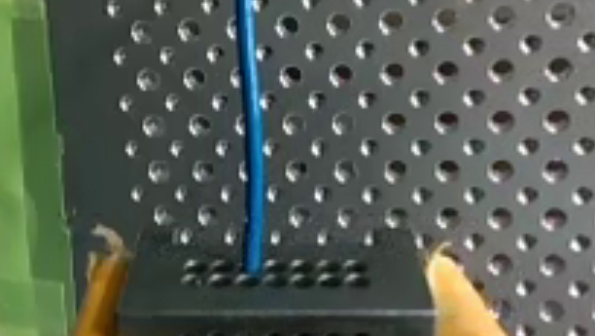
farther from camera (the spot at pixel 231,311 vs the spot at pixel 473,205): The spot at pixel 473,205.
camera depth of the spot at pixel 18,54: 36 centimeters.
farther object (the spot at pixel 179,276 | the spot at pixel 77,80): The spot at pixel 77,80.
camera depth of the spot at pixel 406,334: 12 centimeters.
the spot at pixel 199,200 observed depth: 37 centimeters.
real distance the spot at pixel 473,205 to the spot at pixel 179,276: 24 centimeters.
